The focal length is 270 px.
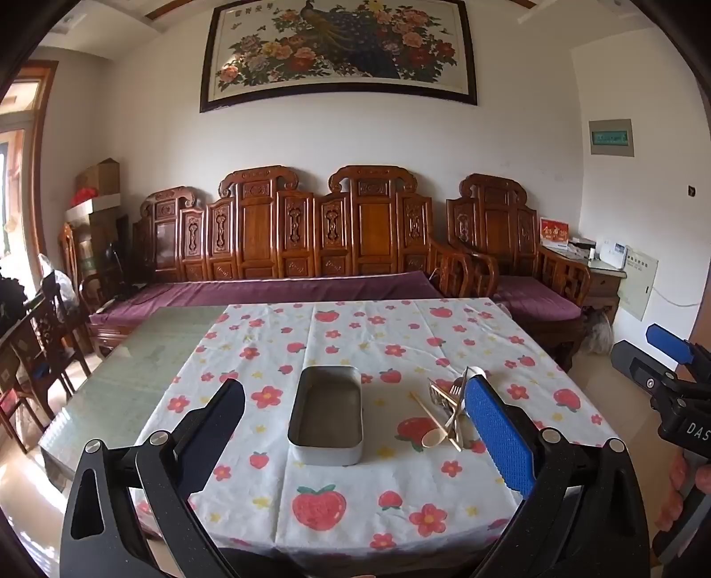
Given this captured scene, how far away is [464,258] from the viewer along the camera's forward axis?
1.06 meters

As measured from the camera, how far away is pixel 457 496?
322mm

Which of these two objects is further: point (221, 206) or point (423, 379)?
point (221, 206)

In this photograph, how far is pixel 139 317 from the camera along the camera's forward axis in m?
1.07

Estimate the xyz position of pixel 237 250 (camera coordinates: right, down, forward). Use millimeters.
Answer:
(-725, -319, 1549)

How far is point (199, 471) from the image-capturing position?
6.7cm

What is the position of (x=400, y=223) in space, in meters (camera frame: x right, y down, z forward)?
(0.264, -0.465, 1.547)

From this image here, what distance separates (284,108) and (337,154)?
0.47 meters

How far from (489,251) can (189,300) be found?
5.910 feet

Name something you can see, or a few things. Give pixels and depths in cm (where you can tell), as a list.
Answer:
- empty rectangular metal tin (325, 413): 50.3 cm
- strawberry-print tablecloth (355, 338): 75.7 cm
- glass-topped table (133, 370)

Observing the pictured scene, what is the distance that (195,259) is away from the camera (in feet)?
5.08

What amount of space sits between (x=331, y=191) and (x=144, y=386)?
1.38 meters

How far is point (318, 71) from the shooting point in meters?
1.22

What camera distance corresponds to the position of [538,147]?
1.40 metres

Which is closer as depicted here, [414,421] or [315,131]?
[414,421]

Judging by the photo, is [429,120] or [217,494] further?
[429,120]

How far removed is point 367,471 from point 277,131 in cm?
172.6

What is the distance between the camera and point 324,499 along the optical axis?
332 millimetres
